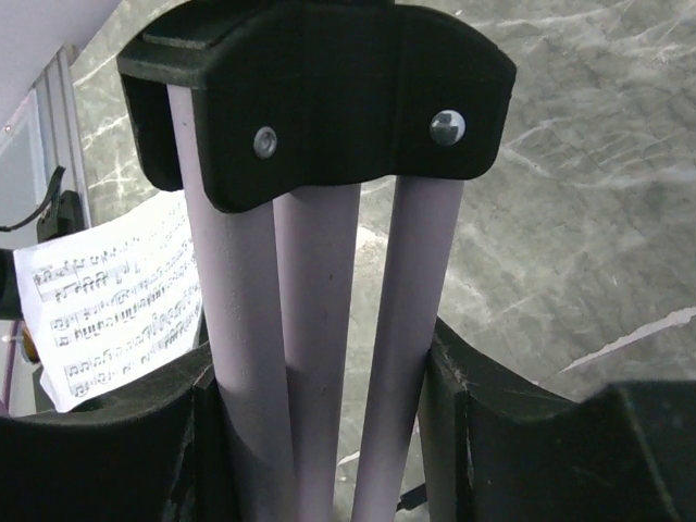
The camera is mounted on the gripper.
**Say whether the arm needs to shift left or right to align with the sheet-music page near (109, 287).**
left

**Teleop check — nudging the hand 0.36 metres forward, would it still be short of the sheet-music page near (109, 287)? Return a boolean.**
False

